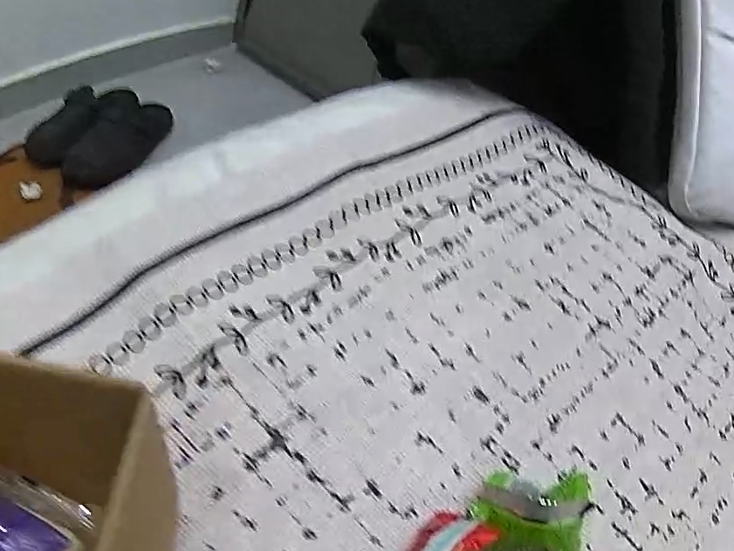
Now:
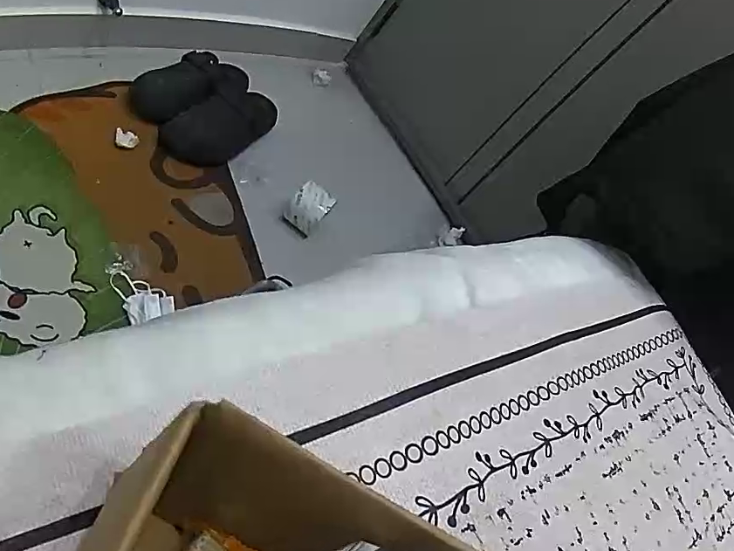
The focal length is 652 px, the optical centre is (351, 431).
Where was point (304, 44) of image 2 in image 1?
[183, 43]
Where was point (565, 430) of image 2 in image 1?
[359, 256]
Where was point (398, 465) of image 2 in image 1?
[133, 346]
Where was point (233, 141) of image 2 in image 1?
[132, 153]
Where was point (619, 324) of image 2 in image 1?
[439, 140]
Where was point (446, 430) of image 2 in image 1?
[186, 298]
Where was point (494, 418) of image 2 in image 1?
[255, 270]
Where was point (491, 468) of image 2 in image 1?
[255, 318]
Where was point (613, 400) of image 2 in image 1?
[437, 212]
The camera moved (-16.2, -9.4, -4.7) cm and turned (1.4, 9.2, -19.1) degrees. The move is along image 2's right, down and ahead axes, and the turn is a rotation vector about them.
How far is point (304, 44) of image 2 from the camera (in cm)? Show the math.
Match in image 1: (183, 43)
Lens distortion: too large to triangulate
Estimated depth: about 125.5 cm
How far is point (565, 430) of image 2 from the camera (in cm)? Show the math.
Match in image 1: (359, 256)
Lens distortion: too large to triangulate
Estimated depth: about 41.1 cm
